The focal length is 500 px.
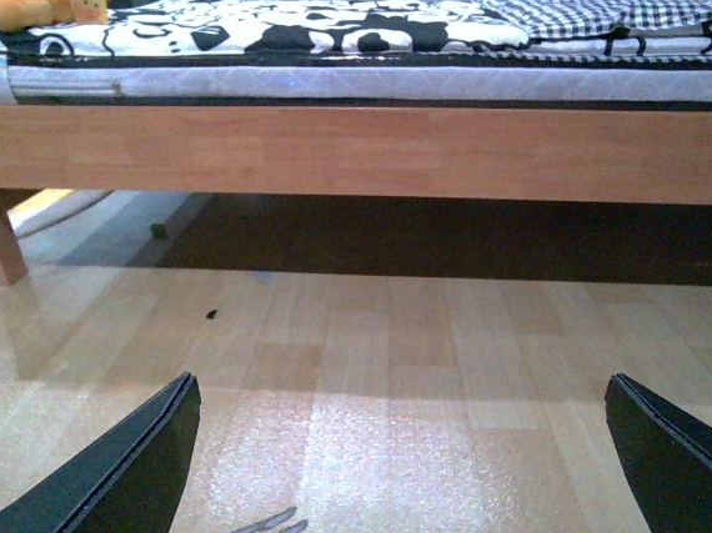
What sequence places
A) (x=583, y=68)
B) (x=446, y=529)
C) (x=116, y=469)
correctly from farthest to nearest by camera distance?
(x=583, y=68)
(x=446, y=529)
(x=116, y=469)

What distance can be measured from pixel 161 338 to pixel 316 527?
21.19 inches

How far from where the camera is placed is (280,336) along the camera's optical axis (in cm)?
101.3

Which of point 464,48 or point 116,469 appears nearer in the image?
point 116,469

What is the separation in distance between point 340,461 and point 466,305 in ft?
1.62

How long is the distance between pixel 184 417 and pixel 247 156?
89.6cm

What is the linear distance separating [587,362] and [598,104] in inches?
18.71

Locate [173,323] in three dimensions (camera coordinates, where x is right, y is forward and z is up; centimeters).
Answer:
(-38.6, 104.7, -12.1)

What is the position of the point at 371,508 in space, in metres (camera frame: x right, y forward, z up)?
(0.021, 0.664, -0.330)

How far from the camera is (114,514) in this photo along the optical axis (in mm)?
72

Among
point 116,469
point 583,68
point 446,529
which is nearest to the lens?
point 116,469

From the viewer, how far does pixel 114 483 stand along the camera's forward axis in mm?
72

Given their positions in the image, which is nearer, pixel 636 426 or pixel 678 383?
pixel 636 426

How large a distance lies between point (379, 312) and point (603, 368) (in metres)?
0.45

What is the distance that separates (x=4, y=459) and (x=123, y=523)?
86.0 centimetres

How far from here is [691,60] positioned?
86.5 centimetres

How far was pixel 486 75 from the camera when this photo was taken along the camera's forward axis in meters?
0.87

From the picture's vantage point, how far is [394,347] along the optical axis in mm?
982

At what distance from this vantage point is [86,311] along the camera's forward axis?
108.9 cm

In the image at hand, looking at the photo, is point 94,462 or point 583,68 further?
point 583,68

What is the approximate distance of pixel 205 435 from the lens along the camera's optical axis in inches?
30.86

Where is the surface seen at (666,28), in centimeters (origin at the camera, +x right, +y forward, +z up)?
(54.4, 87.4, 41.9)

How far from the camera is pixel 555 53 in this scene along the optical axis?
2.884 feet
